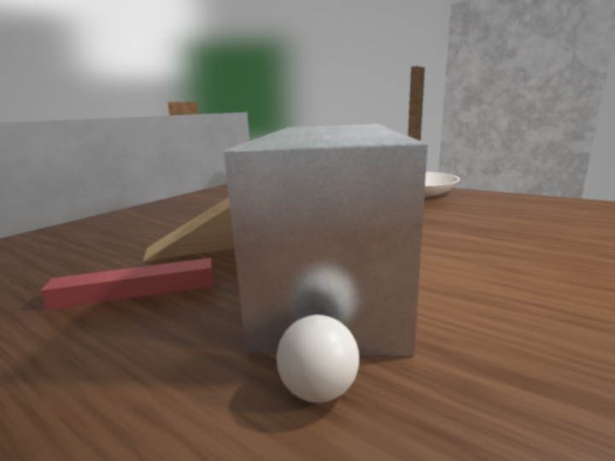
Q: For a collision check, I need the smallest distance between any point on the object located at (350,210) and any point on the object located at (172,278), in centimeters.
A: 5.3
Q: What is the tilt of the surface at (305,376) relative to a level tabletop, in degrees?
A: 77
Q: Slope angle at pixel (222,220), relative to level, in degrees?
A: 90
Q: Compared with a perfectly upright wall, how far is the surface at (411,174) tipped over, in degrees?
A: 0
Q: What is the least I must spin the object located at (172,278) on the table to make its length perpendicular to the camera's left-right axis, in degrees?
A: 77
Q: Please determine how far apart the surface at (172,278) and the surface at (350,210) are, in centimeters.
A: 18.8
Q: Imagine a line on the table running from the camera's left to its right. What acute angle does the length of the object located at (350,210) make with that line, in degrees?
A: 85
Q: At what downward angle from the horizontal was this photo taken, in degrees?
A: 18
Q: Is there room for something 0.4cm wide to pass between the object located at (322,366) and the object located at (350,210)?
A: yep
